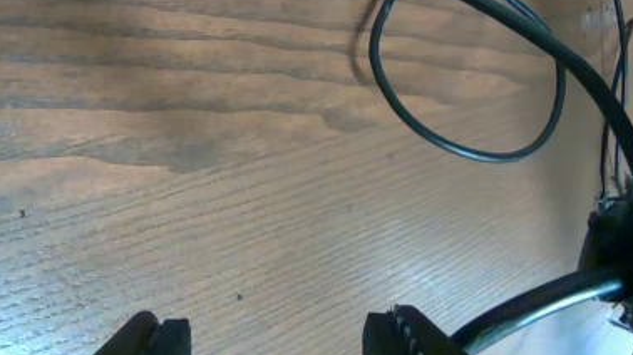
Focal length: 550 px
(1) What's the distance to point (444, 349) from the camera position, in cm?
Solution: 7.7
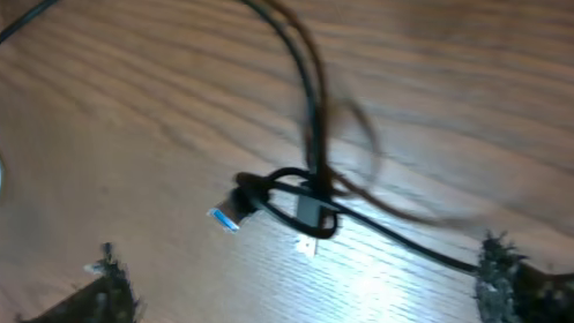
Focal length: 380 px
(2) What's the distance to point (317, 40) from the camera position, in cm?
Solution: 18.5
